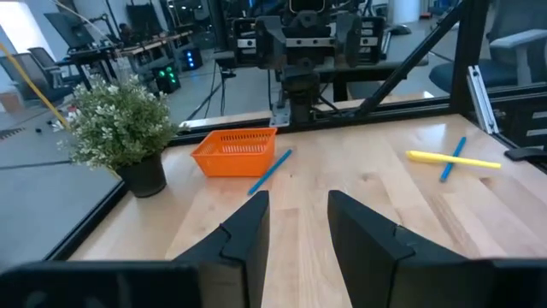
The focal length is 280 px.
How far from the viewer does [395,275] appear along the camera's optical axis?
0.059 meters

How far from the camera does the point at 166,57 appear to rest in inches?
187.46

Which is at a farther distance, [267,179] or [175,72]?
[175,72]

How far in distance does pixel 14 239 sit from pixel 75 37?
8.998 feet

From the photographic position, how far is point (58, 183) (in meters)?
2.563

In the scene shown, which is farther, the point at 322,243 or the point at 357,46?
the point at 322,243

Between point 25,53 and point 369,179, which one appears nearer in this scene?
point 369,179

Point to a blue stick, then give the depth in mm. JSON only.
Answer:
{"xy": [271, 171], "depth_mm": 542}

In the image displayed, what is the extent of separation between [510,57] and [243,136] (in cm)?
162.8

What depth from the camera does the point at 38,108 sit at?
4033 millimetres

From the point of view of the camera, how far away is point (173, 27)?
4.604 m

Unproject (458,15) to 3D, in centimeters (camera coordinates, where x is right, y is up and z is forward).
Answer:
(36.1, 27.8, 54.1)

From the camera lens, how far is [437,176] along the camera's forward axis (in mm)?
448

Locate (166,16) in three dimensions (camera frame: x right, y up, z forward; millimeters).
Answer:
(-1795, 2294, 4505)

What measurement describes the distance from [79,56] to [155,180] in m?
4.006

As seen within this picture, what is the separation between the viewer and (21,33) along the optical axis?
3.732 meters

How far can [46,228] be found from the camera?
1974 millimetres

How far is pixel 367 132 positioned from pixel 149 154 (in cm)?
45.6
